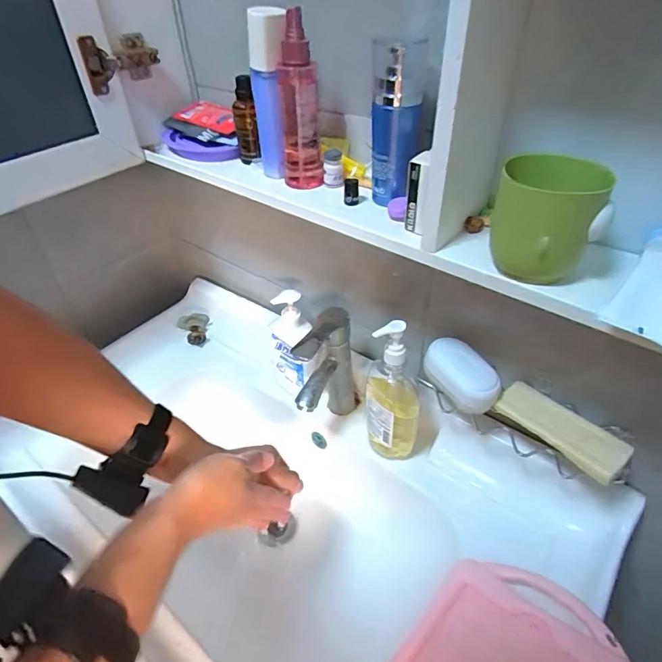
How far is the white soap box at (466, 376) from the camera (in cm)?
53.8
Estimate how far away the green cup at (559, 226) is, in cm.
34.4
